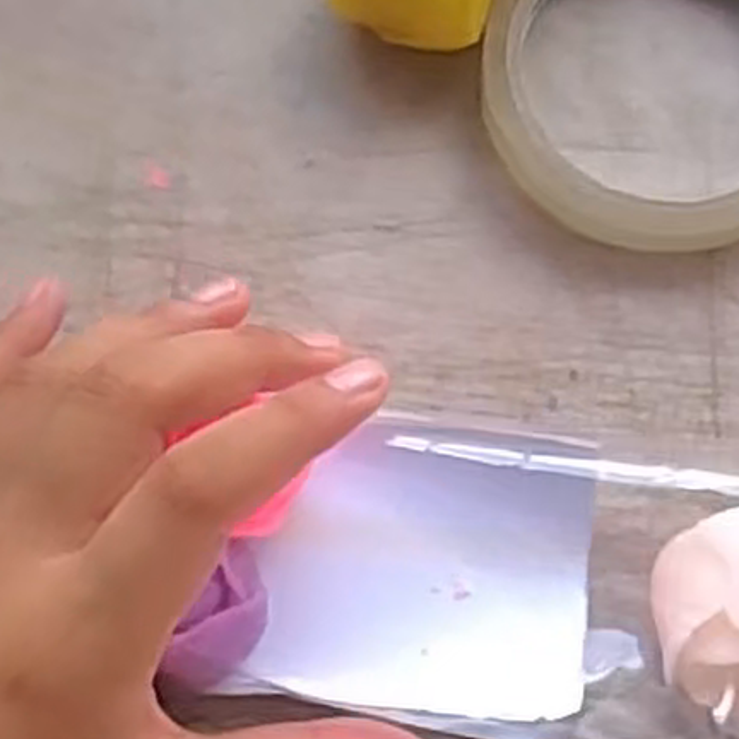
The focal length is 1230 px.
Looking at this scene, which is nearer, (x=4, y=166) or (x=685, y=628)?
(x=685, y=628)

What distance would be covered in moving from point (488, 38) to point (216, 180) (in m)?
0.077

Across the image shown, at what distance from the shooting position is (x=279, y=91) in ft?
1.033

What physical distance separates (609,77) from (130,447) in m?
0.163

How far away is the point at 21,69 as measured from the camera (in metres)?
0.319

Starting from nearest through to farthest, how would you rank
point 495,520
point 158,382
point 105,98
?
1. point 158,382
2. point 495,520
3. point 105,98

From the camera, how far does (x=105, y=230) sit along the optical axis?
309 mm

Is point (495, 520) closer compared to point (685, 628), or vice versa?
point (685, 628)

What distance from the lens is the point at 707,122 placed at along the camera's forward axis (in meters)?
0.312

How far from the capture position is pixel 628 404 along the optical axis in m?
0.294

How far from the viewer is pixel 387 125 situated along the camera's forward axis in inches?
12.28

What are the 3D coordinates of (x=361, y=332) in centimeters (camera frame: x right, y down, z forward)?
(-0.2, -0.9, 29.9)

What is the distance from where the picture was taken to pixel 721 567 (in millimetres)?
250

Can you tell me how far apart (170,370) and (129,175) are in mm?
91

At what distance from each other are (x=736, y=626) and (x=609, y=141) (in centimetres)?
12.9

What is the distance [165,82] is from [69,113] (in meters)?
0.026

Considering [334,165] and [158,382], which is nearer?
[158,382]

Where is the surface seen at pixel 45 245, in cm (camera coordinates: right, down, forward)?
(-8.2, -3.1, 30.9)

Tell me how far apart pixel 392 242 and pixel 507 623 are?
0.315 feet

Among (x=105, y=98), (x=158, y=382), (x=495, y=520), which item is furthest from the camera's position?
(x=105, y=98)

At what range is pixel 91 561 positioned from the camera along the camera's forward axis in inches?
8.79

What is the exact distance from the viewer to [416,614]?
0.284 metres

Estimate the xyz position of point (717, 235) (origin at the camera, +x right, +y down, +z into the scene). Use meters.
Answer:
(0.085, -0.033, 0.299)
